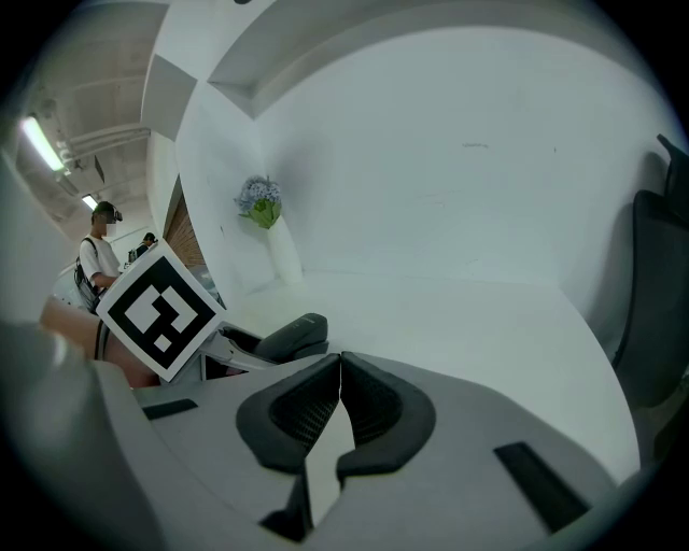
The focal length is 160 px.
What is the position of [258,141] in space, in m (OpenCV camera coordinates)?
(-0.280, -0.429, 0.409)

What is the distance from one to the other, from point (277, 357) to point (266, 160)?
1.834 ft

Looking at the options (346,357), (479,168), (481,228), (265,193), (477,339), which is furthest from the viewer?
(265,193)

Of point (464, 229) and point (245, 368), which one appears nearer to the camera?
point (245, 368)

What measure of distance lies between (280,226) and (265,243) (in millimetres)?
124

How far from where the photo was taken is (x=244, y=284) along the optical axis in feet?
1.478

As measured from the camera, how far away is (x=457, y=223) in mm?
280

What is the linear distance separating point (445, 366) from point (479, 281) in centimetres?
23.2

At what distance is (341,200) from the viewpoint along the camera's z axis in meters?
0.382

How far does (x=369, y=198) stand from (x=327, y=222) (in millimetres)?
134

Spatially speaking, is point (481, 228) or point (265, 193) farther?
point (265, 193)

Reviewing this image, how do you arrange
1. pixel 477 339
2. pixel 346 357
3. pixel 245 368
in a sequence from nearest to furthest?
pixel 346 357, pixel 245 368, pixel 477 339

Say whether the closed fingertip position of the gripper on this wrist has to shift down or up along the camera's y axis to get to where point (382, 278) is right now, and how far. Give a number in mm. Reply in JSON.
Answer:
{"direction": "up", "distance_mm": 39}

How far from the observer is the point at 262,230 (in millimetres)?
475

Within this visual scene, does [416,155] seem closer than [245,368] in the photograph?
No

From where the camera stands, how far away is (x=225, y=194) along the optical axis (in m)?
0.371

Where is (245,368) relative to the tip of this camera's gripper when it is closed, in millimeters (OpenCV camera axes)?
(-79, 31, 11)

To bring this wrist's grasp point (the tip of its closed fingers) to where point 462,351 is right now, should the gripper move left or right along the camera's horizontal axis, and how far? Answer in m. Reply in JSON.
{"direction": "right", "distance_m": 0.173}

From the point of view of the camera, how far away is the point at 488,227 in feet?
0.822

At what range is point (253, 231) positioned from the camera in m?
0.455

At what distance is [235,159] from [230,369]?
1.771 ft

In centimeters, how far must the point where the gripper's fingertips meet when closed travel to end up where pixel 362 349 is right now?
14.8

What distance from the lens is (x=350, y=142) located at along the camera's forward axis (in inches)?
12.00

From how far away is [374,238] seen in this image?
386 mm

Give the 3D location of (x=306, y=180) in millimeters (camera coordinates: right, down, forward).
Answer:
(-104, -251, 401)

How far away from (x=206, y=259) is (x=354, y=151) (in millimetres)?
741

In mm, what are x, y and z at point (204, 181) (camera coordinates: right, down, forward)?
(-391, -255, 333)
